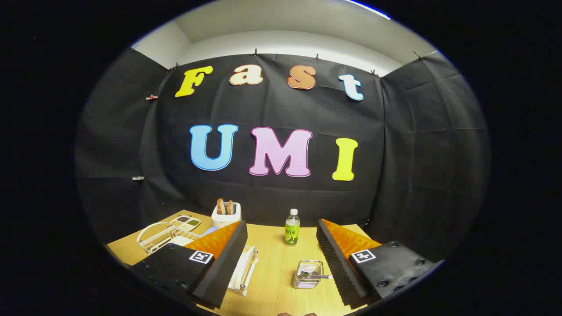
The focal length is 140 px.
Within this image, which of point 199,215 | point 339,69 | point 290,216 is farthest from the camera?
point 339,69

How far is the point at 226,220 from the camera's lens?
1.602 ft

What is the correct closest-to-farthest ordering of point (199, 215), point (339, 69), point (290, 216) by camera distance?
point (290, 216) < point (199, 215) < point (339, 69)

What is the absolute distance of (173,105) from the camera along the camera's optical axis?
730 mm

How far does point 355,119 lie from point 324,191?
0.588 metres

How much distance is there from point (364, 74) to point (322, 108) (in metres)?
0.627

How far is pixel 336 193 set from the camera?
85.8 centimetres

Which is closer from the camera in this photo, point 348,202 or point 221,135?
point 221,135

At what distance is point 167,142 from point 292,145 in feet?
2.811

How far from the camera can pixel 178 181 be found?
75.7cm

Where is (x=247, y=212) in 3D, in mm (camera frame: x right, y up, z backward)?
(-227, -335, -804)

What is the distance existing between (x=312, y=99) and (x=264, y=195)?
73.7 centimetres

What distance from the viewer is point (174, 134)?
2.412 feet

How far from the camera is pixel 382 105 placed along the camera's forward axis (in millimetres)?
860

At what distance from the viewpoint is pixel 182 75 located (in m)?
0.728

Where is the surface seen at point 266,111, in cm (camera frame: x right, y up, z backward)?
(-11.1, 35.4, -79.5)

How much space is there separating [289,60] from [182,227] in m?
1.386

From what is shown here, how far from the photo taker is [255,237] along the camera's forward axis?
619 millimetres

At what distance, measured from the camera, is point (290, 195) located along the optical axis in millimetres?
822

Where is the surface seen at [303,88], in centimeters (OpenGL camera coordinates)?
(11.8, 55.9, -81.2)

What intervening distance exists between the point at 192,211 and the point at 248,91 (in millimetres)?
981

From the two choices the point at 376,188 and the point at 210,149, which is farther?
the point at 376,188
